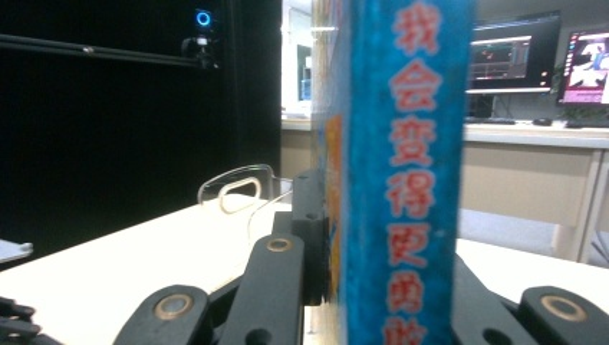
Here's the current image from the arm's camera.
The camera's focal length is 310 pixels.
The depth of the spot at pixel (53, 16) is 108cm.
Judging by eye, the spot at pixel (22, 276) is 44cm from the camera.
The depth of the spot at pixel (181, 111) is 147cm.
In terms of distance to the camera, between the spot at pixel (56, 197) and the spot at pixel (549, 66) the larger belongs to the spot at pixel (549, 66).
Seen from the camera, the spot at pixel (556, 53) lies at a depth of 157cm.
The camera is separated from the spot at pixel (494, 72) by 173cm.
The real-world distance between the spot at pixel (22, 276) and the spot at pixel (549, 66) is approximately 214cm.
